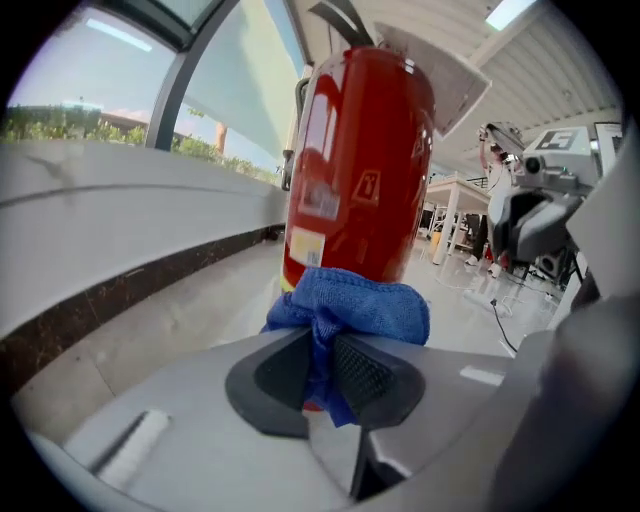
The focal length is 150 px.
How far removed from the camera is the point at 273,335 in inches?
3.13

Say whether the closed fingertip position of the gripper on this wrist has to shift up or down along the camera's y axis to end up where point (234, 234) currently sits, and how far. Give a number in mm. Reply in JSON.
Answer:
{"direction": "up", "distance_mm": 146}

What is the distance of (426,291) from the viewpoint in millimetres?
615

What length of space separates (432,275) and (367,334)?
3.482 ft

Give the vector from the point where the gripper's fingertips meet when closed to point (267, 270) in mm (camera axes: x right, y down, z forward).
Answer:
(-214, 15, 492)

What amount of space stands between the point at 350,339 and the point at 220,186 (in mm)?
668

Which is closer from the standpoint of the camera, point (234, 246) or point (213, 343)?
point (213, 343)

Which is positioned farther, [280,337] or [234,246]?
[234,246]

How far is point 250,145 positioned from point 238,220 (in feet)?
2.951

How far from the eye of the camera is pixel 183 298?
0.331 meters

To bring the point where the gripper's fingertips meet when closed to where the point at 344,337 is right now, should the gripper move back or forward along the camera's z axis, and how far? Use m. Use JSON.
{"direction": "back", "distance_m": 0.024}

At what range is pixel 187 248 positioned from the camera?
0.415 meters

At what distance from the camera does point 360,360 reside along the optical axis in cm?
6.8

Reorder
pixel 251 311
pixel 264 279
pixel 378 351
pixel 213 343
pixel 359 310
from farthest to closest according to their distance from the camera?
1. pixel 264 279
2. pixel 251 311
3. pixel 213 343
4. pixel 359 310
5. pixel 378 351

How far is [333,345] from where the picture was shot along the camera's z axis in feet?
0.300

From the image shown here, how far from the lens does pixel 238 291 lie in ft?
1.409

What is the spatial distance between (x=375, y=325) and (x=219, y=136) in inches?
49.11

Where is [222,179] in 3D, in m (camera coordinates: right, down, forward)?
(-0.378, -0.296, 0.507)

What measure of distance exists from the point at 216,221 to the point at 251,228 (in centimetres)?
28.3

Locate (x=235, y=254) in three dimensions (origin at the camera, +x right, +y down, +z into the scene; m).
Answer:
(-0.406, 0.003, 0.693)

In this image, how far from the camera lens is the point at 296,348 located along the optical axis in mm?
79

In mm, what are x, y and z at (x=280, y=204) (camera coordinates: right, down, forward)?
(-297, -395, 1156)

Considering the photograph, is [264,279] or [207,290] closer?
[207,290]

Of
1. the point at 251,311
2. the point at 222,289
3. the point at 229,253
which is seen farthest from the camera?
the point at 229,253

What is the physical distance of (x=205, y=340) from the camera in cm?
24.3

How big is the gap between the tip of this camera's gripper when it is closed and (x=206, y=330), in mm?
318

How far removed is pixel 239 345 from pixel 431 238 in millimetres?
4322
